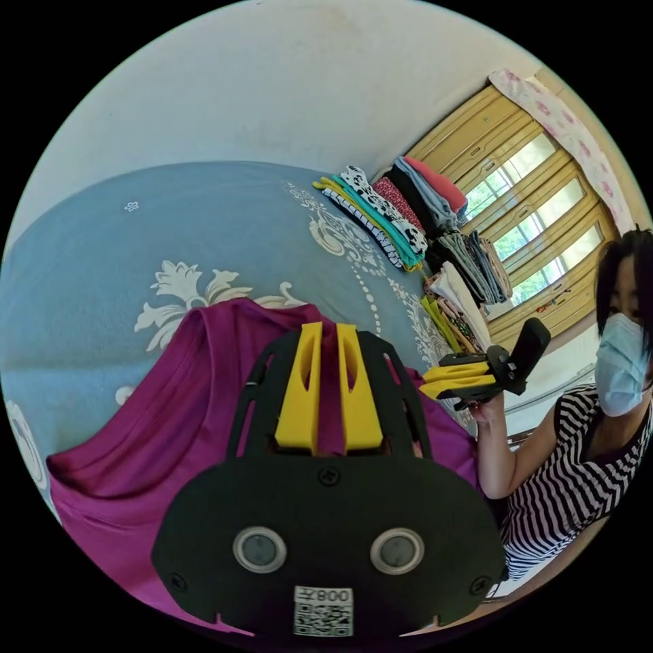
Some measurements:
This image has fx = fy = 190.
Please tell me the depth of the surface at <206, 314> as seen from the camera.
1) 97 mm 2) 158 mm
2
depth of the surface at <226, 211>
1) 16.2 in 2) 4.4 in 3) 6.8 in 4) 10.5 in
4
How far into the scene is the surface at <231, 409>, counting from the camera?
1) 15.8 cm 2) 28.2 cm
1
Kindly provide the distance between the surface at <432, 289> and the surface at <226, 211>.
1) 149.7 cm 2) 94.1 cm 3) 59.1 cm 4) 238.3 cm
3
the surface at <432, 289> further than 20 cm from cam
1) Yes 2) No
1
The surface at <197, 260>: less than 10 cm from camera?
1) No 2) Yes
1
